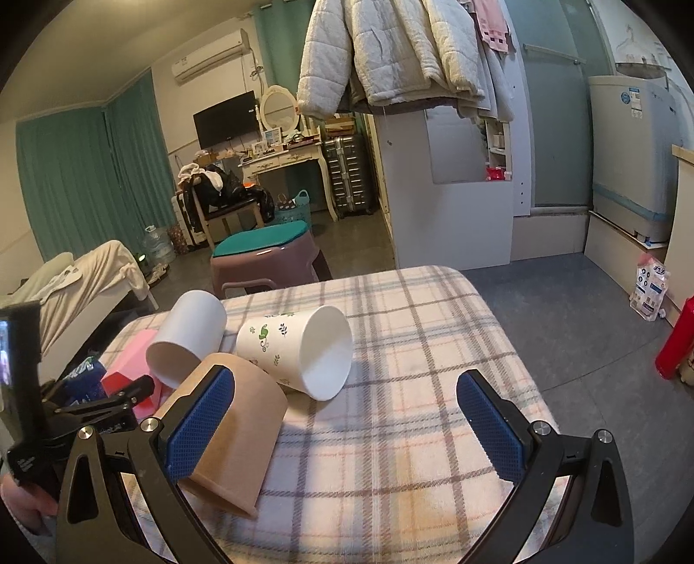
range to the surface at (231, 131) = 2171 mm
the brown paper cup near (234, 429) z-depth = 120 mm
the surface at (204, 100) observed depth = 1989 mm
